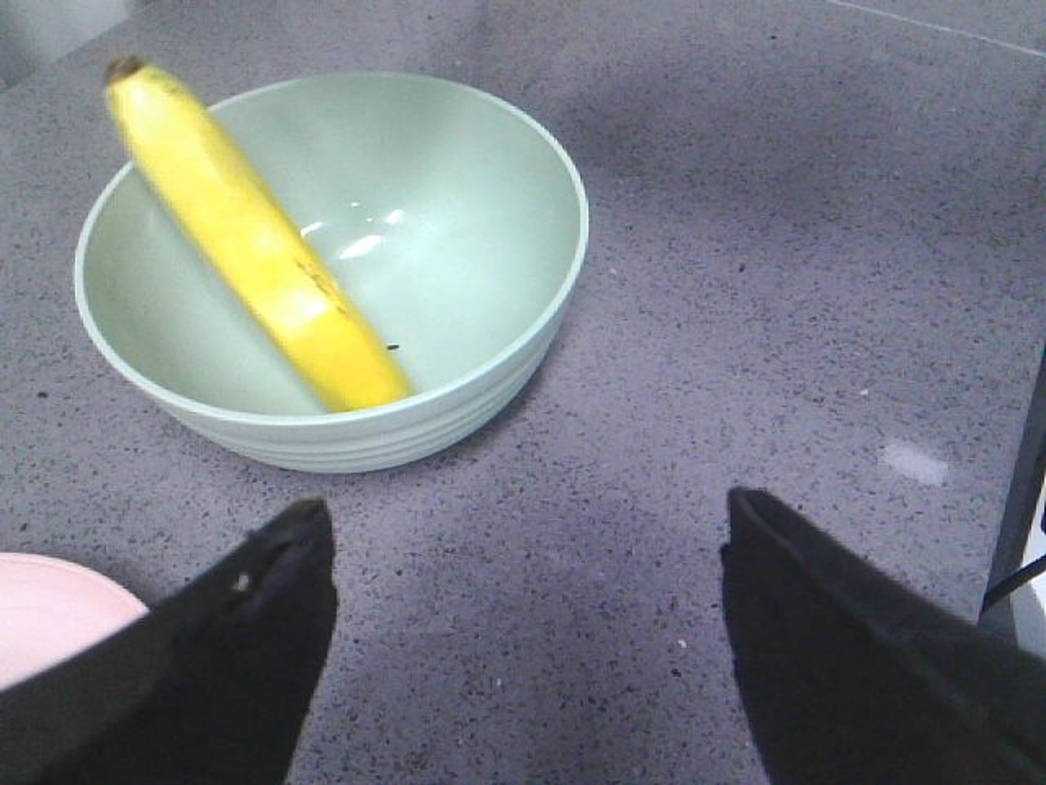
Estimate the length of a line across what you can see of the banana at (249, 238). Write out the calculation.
Physical size ≈ 3.4 cm
Opposite edges: (213, 266), (284, 212)
Size in the image = √((284 − 213)² + (266 − 212)²) = 89 px
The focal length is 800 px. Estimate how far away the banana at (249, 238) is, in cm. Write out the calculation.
Depth = focal length × physical size ÷ size in the image = 800 × 3.4 ÷ 89 = 30.6 cm
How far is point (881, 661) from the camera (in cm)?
7.1
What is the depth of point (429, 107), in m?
0.38
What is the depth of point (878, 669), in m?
0.07
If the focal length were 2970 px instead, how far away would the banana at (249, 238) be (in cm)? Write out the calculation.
Depth = focal length × physical size ÷ size in the image = 2970 × 3.4 ÷ 89 = 113.5 cm
